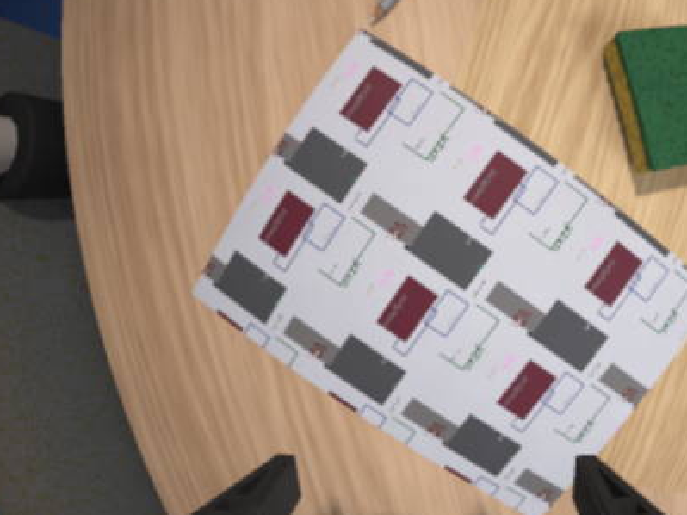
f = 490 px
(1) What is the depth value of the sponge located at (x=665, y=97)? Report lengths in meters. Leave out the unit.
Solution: 0.230
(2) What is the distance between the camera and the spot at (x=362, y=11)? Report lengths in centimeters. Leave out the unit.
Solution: 29.6
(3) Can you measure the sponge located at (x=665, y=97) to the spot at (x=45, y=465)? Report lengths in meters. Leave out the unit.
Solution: 0.529
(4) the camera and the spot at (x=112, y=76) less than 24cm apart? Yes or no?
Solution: No
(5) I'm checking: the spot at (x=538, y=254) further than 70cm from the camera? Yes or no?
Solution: No
